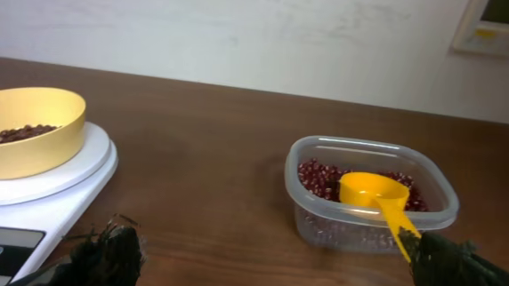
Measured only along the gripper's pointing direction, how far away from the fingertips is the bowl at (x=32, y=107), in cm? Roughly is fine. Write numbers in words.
twenty-four centimetres
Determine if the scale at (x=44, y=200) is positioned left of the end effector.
yes
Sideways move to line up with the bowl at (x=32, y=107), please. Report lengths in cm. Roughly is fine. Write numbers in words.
twenty-eight centimetres to the left
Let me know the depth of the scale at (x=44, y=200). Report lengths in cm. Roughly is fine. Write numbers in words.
twenty-seven centimetres
